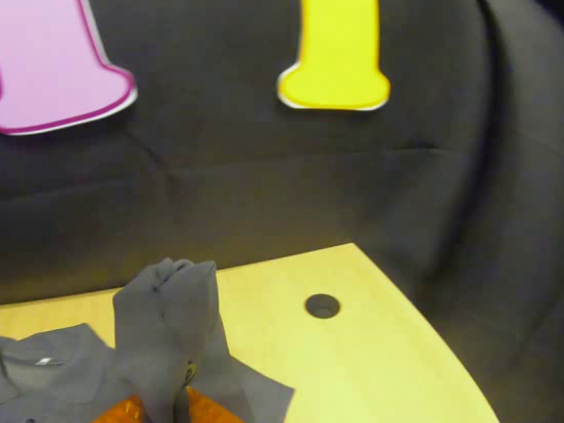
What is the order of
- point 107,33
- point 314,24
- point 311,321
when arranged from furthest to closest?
point 311,321
point 314,24
point 107,33

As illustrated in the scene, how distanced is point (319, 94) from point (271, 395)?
0.407 meters

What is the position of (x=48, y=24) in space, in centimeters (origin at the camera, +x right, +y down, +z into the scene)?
(-18.6, -21.5, 20.3)

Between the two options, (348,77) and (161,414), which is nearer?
(161,414)

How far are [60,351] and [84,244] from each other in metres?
0.176

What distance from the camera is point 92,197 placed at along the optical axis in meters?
0.340

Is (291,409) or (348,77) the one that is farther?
(348,77)

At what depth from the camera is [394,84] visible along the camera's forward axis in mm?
439

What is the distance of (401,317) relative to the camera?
18.01 inches

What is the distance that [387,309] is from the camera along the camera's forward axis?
47.4cm

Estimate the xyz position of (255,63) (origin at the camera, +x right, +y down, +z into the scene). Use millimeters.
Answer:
(-14, -186, 336)

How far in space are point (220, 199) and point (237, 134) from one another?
106mm

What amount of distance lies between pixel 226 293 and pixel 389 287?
27.5 cm

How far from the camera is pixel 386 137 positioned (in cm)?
49.4

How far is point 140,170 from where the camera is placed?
1.144ft

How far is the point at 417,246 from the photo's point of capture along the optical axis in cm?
64.2

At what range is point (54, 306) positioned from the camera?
1.382 feet

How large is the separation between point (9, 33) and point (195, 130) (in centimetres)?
23.5

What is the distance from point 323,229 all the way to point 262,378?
1.006 ft

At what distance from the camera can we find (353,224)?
0.600 m

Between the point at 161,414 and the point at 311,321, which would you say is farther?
the point at 311,321

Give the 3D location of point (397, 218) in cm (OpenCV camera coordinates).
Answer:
(23.2, 0.7, 62.1)

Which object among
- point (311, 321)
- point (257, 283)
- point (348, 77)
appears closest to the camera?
point (348, 77)
